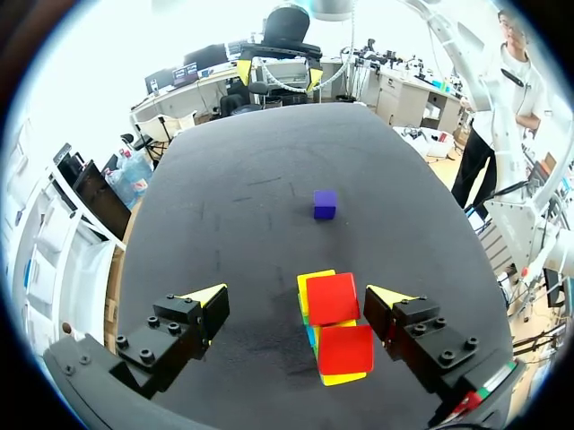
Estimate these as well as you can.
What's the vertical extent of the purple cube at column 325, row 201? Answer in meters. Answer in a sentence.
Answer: It stands 0.030 metres high.
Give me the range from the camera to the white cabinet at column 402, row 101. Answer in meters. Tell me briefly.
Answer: 1.373 metres or so.
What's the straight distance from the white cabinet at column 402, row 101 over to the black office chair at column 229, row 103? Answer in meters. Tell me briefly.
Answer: roughly 1.838 metres
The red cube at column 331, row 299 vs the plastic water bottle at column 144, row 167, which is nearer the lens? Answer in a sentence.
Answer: The red cube is nearer.
